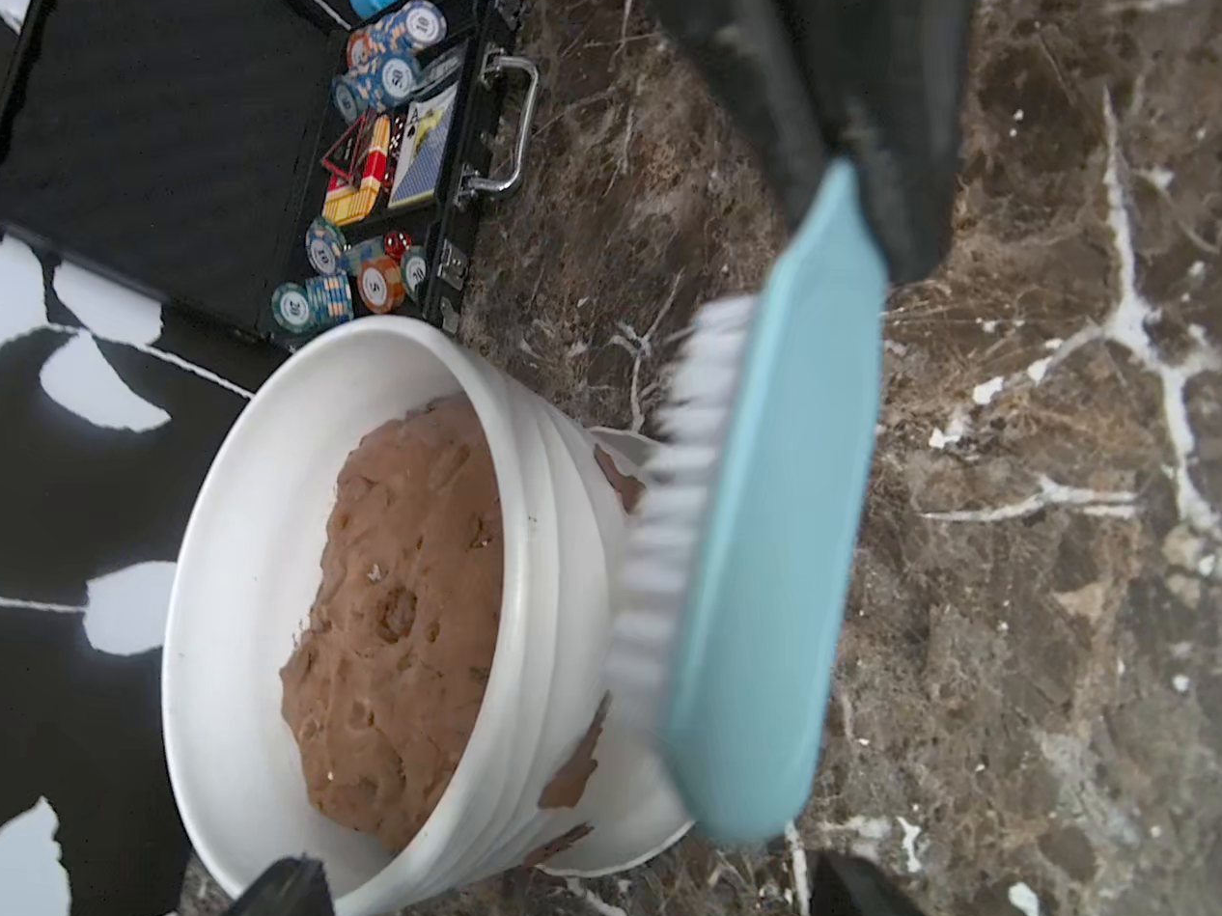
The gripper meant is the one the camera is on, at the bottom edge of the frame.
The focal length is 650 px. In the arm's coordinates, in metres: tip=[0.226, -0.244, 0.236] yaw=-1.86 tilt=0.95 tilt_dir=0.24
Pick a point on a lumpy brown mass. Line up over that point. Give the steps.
Lumpy brown mass: at (393, 657)
Going straight down, the gripper lands at: (885, 788)
Error right in the picture ≈ -0.161 m
Error up in the picture ≈ 0.050 m
Picture right, in the arm's axes = (cos(yaw), sin(yaw)) = (cos(-1.86), sin(-1.86)) = (-0.285, -0.958)
Picture up, in the arm's axes = (-sin(yaw), cos(yaw)) = (0.958, -0.285)
Move = error right × picture right + error up × picture up = -0.161 × (-0.285, -0.958) + 0.050 × (0.958, -0.285) = (0.094, 0.140) m
Target = tip + move = (0.226, -0.244) + (0.094, 0.140) = (0.320, -0.104) m
Length of the move = √(0.094² + 0.140²) = 0.169 m
Already lined up (within 0.02 m)? 0.169 ≥ 0.02, so no
